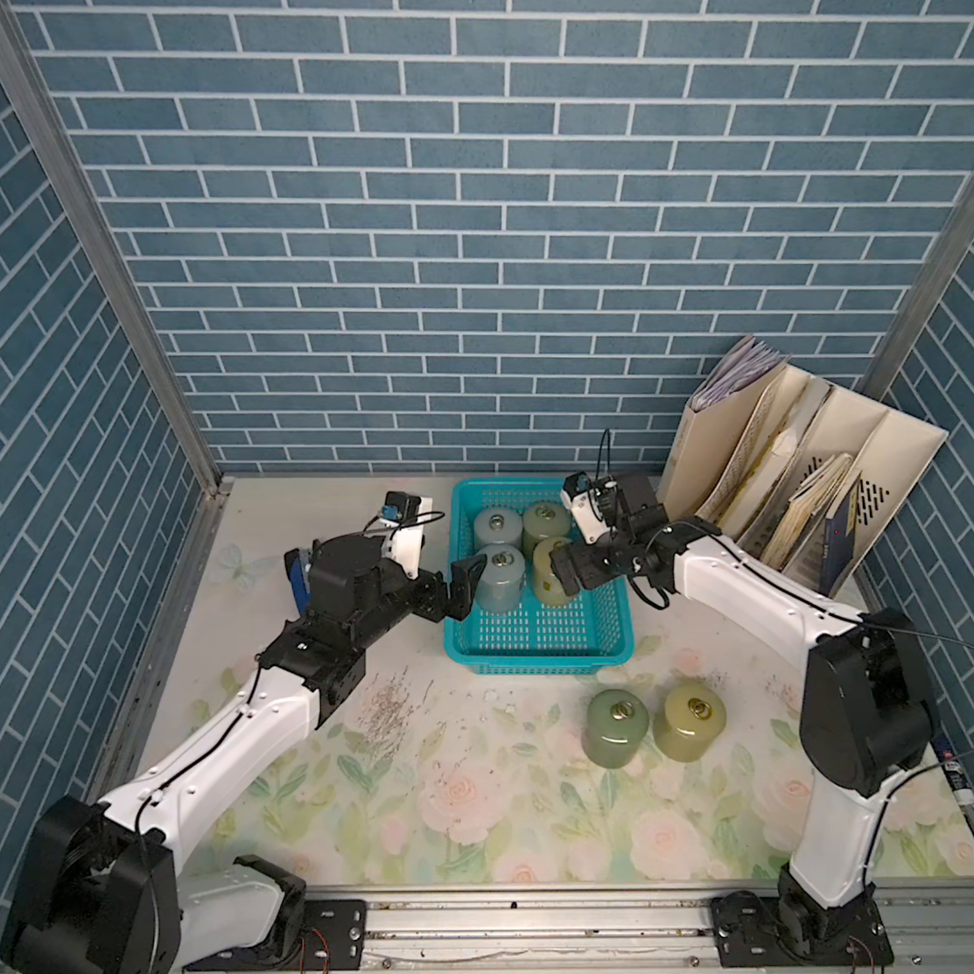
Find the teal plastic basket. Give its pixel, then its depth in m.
(467, 499), 1.087 m
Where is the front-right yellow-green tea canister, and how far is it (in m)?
(689, 723), 0.839 m
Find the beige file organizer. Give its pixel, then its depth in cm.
(798, 470), 109.5 cm
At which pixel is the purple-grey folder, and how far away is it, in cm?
(752, 358), 99.1 cm
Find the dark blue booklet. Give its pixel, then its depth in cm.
(838, 550), 97.8 cm
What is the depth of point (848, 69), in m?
0.764
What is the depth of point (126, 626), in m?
1.005
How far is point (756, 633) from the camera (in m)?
0.592
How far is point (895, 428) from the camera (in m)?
0.964
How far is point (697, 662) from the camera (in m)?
0.992
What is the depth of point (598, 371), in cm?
109.1
